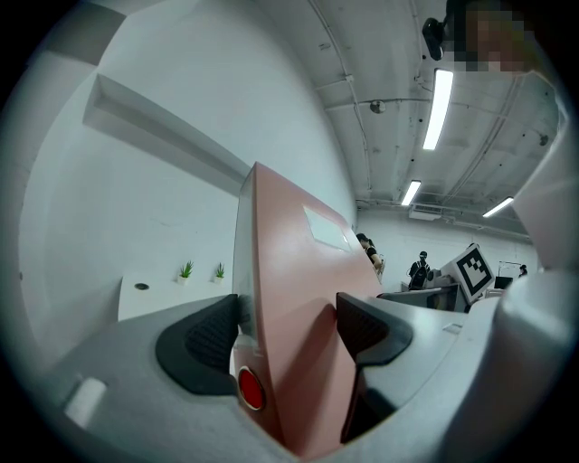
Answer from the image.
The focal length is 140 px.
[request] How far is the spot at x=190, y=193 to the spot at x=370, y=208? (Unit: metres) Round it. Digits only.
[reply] 5.23
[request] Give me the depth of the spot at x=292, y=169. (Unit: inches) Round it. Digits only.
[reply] 44
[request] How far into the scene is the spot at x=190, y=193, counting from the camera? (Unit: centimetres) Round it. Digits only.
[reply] 63
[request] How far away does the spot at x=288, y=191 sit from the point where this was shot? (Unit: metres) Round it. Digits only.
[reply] 0.14
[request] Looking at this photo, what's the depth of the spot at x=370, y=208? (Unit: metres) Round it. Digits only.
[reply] 4.51
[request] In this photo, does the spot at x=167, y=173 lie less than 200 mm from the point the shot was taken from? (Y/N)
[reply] N
